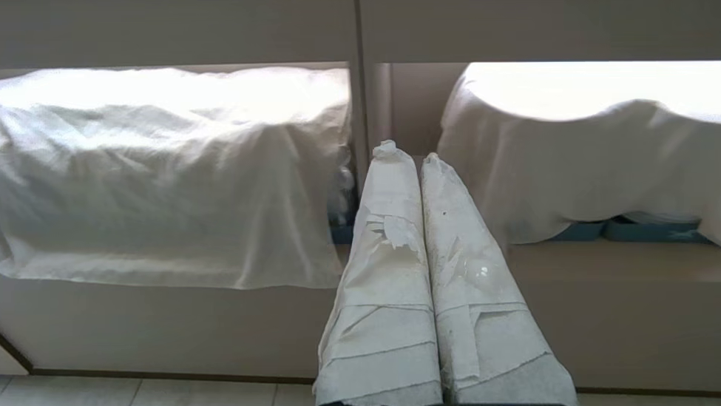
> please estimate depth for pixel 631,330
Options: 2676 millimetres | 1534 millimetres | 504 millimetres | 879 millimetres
879 millimetres
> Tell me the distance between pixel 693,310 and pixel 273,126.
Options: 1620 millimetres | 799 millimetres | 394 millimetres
799 millimetres
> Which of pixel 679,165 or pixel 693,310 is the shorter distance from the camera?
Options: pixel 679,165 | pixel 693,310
pixel 679,165
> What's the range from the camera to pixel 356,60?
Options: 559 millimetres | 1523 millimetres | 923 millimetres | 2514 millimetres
559 millimetres
